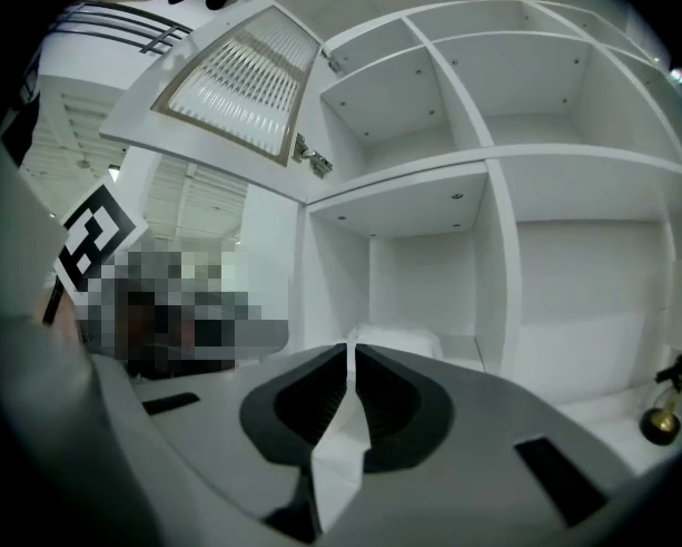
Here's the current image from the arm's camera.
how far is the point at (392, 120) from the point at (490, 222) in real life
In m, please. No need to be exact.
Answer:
0.45 metres
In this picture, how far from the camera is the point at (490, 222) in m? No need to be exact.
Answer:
0.17 metres
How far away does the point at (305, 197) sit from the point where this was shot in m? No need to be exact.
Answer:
0.28 metres
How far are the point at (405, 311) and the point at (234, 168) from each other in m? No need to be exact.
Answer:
0.46 metres
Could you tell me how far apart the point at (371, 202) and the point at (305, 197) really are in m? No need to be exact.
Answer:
0.12 metres
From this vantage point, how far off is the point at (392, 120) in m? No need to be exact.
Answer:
0.38 metres
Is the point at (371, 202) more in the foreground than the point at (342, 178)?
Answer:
yes
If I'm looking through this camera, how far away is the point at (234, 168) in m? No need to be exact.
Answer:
0.18 metres
